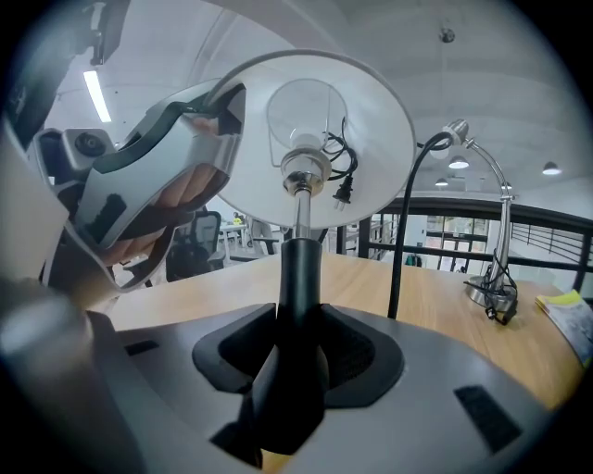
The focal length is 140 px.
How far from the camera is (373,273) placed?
1.369ft

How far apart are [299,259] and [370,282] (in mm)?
353

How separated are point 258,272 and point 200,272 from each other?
87.1cm

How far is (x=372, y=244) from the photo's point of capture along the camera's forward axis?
2.324 ft

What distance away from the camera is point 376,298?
28.3 cm

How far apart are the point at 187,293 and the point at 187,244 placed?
2.883 feet

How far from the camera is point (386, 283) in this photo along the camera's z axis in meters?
0.344

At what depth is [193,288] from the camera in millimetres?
343

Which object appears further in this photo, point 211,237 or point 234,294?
point 211,237

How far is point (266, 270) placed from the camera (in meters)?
0.489

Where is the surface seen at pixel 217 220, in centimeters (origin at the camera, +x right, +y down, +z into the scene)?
(-66.1, -12.3, 105.6)

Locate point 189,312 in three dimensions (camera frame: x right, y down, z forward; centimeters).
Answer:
(-23.8, 16.9, 24.0)

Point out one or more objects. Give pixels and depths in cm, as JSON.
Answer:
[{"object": "black stem", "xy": [297, 287], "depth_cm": 9.5}]

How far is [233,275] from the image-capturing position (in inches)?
17.41

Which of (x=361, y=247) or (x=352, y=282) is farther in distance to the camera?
(x=361, y=247)

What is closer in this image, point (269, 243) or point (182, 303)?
point (182, 303)

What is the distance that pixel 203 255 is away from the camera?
3.327 ft

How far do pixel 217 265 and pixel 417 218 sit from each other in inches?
299.58
